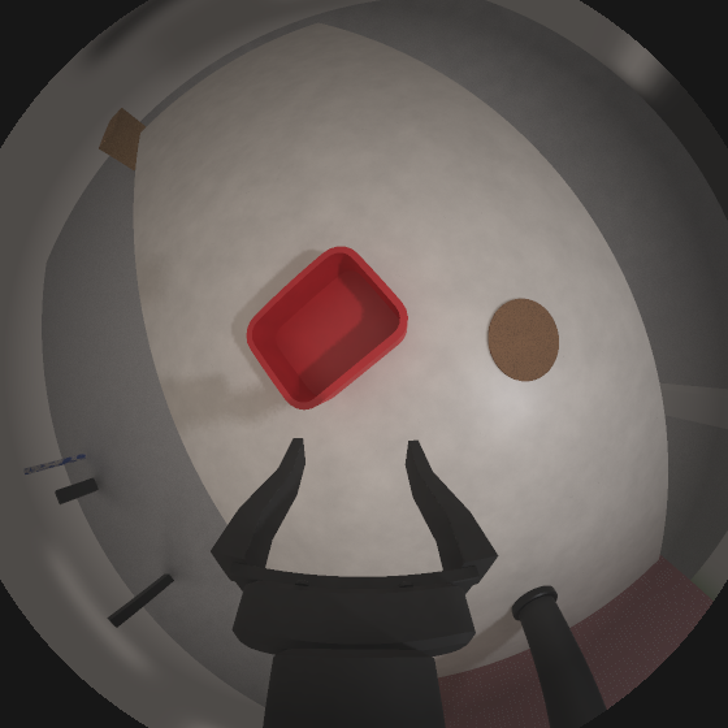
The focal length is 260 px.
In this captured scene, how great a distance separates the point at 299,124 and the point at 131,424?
2.01 meters

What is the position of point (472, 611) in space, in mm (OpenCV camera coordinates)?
(191, 435, 287)

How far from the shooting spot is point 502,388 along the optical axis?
0.29m

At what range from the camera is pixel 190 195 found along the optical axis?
364 millimetres

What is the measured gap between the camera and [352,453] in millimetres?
316

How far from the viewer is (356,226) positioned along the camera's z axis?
31.4cm

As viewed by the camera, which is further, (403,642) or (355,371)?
(355,371)

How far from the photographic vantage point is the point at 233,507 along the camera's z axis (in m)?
0.35

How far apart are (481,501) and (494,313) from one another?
24.2 centimetres

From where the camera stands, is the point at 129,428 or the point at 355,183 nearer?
the point at 355,183

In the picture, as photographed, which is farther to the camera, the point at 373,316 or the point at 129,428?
the point at 129,428

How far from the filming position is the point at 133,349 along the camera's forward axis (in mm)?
1298

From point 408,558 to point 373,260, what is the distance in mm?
414

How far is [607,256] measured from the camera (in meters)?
0.26

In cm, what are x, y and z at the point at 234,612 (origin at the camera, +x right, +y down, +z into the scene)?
(-102.4, 197.1, 122.7)

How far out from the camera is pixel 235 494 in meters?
0.35

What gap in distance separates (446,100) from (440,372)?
49.1 centimetres
